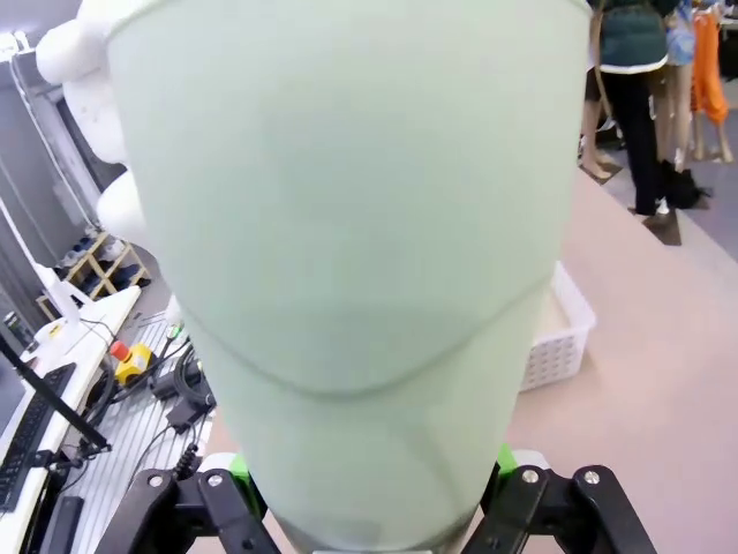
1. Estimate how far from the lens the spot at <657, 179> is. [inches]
61.4 in
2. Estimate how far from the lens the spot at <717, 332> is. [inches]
12.3 in
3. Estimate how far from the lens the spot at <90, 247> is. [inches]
101.0 in
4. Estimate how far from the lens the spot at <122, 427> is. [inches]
28.5 in
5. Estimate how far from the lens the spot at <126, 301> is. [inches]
41.1 in
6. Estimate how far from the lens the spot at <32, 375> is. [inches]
18.7 in
